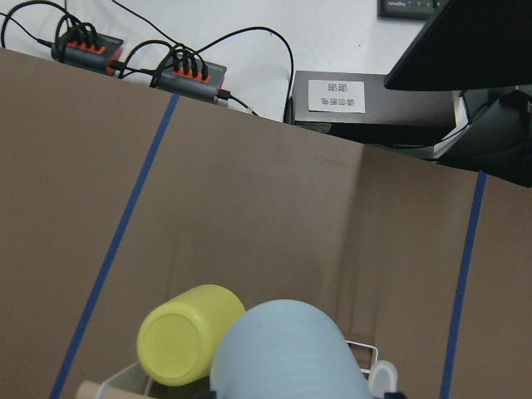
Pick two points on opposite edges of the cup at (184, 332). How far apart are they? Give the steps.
Real size ≈ 9.1 cm
Opposite edges: (156, 381), (212, 285)
Size in the image = √((212 - 156)² + (381 - 285)²) = 111 px
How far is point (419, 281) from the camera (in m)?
0.445
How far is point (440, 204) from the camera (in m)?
0.469
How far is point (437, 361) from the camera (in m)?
0.422
